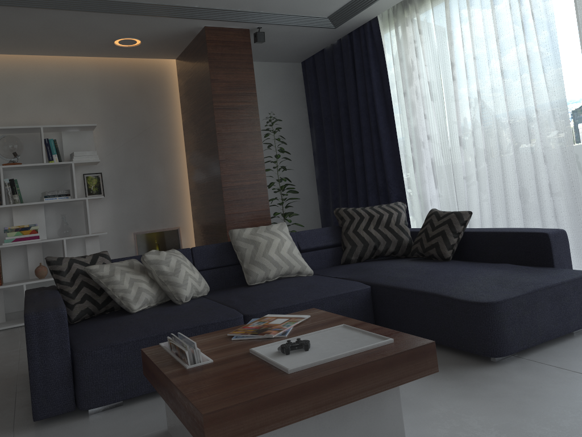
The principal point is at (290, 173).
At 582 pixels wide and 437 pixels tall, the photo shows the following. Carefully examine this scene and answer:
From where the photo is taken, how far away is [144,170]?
5449mm

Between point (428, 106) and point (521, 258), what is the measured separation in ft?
6.14

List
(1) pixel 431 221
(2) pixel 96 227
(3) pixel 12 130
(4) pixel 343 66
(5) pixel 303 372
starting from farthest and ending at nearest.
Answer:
(4) pixel 343 66, (2) pixel 96 227, (3) pixel 12 130, (1) pixel 431 221, (5) pixel 303 372

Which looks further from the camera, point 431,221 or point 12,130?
point 12,130

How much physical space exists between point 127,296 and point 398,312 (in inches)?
60.3

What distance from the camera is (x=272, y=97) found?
20.1 ft

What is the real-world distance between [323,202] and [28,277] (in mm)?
3286

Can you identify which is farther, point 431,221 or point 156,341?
point 431,221

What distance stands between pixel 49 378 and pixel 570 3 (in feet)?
12.6

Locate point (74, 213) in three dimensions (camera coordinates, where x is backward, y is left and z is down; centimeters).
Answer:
(-508, 220, 40)

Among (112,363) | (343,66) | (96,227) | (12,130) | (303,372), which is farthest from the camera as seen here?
(343,66)

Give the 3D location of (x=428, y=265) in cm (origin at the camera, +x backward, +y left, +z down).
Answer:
(-322, -88, 59)

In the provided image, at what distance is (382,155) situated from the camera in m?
5.06

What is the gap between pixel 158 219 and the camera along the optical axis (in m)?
5.47

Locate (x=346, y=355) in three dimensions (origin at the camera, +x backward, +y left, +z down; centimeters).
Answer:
(-161, -18, 58)

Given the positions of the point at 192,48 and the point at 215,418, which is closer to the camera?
the point at 215,418

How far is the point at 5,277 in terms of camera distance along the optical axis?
4754mm

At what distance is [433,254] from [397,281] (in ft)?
2.07

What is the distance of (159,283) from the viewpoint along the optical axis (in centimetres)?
300

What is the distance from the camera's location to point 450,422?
5.93 feet

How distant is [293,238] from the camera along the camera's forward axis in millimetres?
3822

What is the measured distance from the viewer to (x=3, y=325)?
4536mm

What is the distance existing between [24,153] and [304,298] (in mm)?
3530
